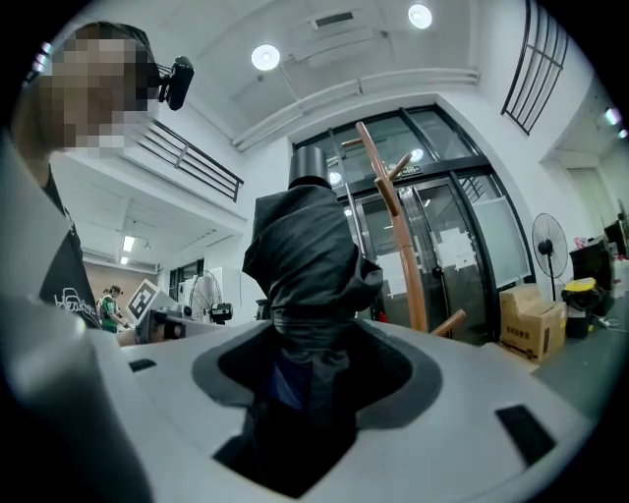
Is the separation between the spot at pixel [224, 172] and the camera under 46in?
No
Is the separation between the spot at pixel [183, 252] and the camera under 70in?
No
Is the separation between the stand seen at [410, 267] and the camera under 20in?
Yes
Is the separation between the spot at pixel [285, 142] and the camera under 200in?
Yes
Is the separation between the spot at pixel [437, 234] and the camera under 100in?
Yes
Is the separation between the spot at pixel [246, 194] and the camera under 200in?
Yes
